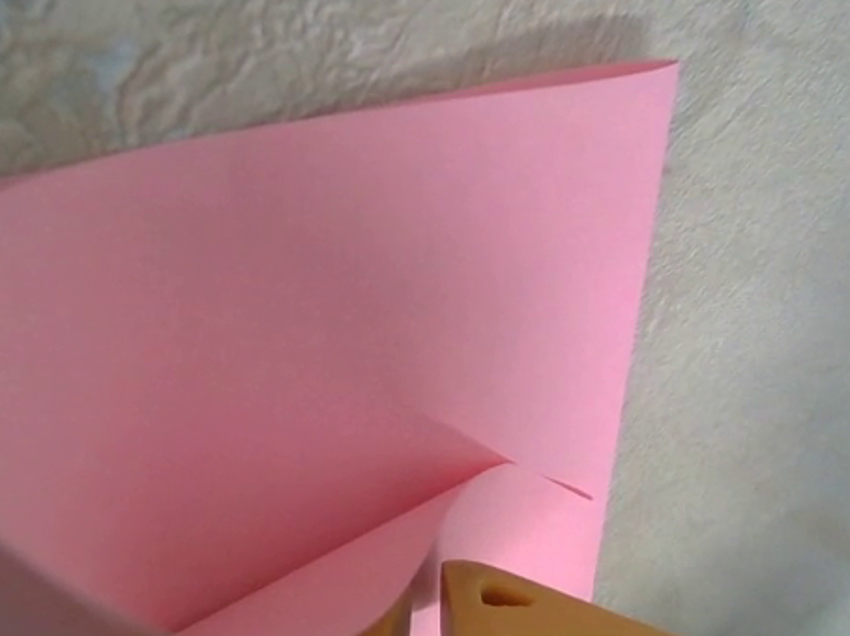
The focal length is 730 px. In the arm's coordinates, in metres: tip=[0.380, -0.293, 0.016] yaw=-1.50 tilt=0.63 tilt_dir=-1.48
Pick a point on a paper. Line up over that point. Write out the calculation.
Paper: at (191, 388)
Spot straight below the gripper: (412, 594)
Offset right in the image ≈ -0.024 m
Offset up in the image ≈ 0.040 m
Image right, in the arm's axes = (cos(yaw), sin(yaw)) = (cos(-1.50), sin(-1.50)) = (0.071, -0.997)
Image up, in the arm's axes = (-sin(yaw), cos(yaw)) = (0.997, 0.071)
Move = offset right * image right + offset up * image up = -0.024 * (0.071, -0.997) + 0.040 * (0.997, 0.071) = (0.038, 0.027) m
Target = tip + move = (0.380, -0.293) + (0.038, 0.027) = (0.418, -0.266) m
Length of the move = sqrt(0.038^2 + 0.027^2) = 0.047 m
Lined up before the move (within 0.02 m)? 0.047 >= 0.02, so no
